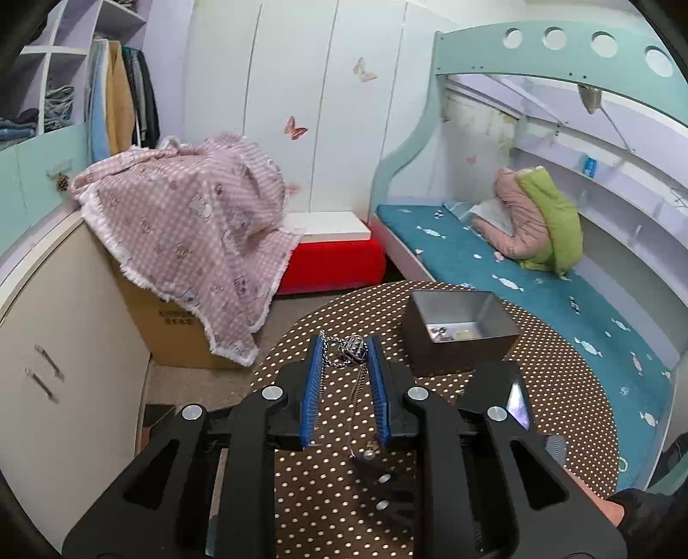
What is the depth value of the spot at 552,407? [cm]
The camera is 25.3 cm from the spot at 552,407.
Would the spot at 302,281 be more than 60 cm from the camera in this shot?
yep
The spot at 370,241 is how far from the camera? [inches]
The spot at 370,241 sits about 54.6 in away.
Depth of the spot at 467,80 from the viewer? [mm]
Its depth is about 1194 mm.
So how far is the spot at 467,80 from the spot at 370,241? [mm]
It comes to 1252 mm.
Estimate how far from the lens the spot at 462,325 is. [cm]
Roughly 38.3 cm.
